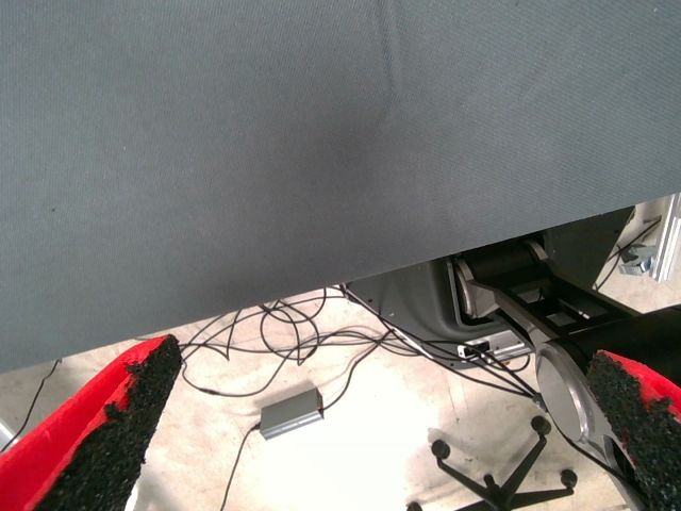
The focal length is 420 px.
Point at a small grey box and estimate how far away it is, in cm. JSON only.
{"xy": [291, 412], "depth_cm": 126.3}
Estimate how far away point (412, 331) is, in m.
0.874
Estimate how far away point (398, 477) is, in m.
1.519
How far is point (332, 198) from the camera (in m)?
0.151
